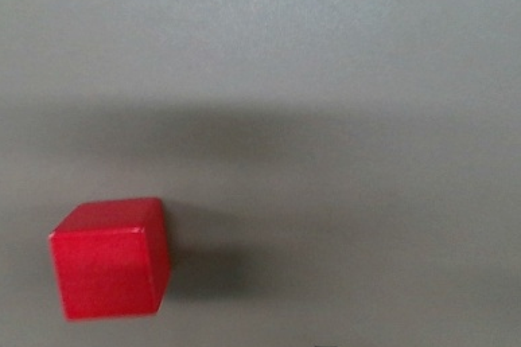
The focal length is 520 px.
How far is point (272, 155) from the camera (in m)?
0.288
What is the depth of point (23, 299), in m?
0.323
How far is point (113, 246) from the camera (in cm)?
25.7
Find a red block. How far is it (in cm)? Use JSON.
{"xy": [109, 258], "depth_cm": 25.8}
